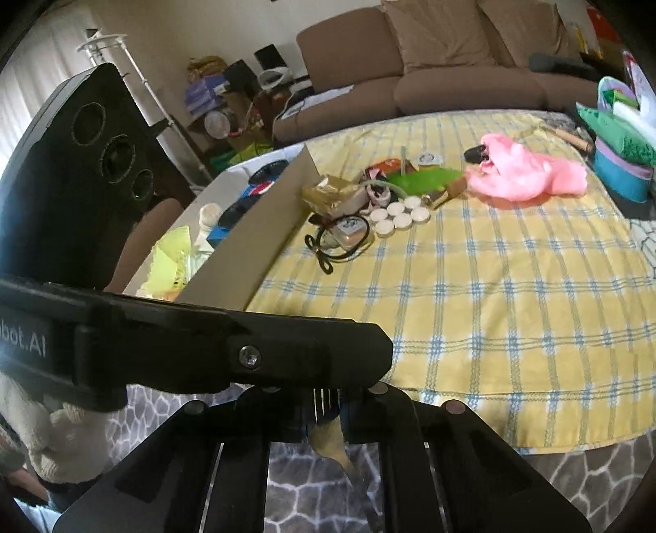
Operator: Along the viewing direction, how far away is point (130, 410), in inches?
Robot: 9 inches
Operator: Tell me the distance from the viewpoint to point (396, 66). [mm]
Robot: 1019 millimeters
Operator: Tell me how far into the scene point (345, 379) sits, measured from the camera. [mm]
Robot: 61 millimeters
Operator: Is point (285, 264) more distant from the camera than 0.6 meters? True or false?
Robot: False
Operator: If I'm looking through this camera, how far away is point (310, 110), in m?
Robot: 0.98 meters
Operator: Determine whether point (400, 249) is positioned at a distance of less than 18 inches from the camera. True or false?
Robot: True
